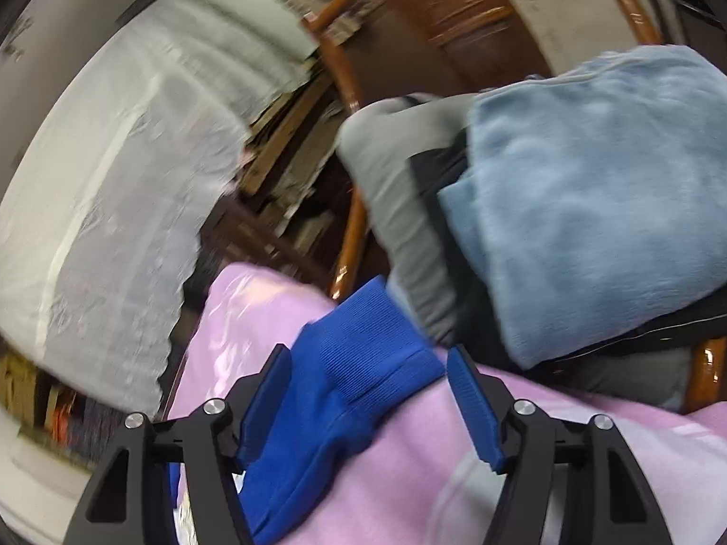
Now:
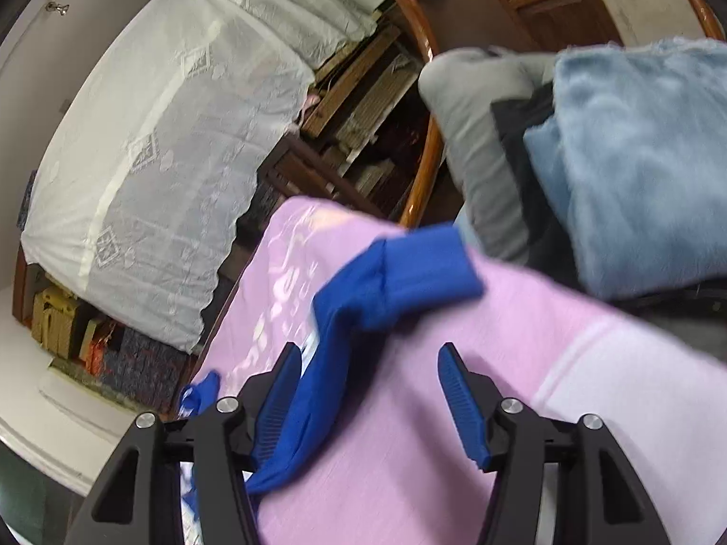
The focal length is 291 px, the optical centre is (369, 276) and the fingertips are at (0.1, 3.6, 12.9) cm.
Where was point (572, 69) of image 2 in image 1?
[489, 113]
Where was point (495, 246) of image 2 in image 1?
[425, 306]
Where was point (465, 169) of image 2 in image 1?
[387, 230]
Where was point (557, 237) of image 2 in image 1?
[482, 297]
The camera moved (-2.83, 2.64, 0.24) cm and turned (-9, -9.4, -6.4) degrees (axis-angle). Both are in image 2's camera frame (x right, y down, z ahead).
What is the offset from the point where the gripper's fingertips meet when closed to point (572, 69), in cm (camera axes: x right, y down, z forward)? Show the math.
In image 1: (489, 113)
Lens distortion: too large to triangulate
Depth by eye ≈ 13.9 cm
Right of the camera ≈ 15.9 cm
Down from the camera ≈ -16.1 cm
From the fingertips = (right, down, depth) − fingertips = (15.9, -16.1, 13.9) − (0.1, 3.6, 12.9) = (15.8, -19.7, 1.0) cm
Between the fingers? no
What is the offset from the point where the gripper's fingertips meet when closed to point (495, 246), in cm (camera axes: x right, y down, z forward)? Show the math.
In image 1: (425, 306)
Lens distortion: too large to triangulate
Depth by eye ≈ 29.5 cm
Right of the camera ≈ 13.8 cm
Down from the camera ≈ -3.3 cm
From the fingertips = (right, down, depth) − fingertips = (13.8, -3.3, 29.5) − (0.1, 3.6, 12.9) = (13.7, -6.9, 16.6) cm
Between the fingers? no
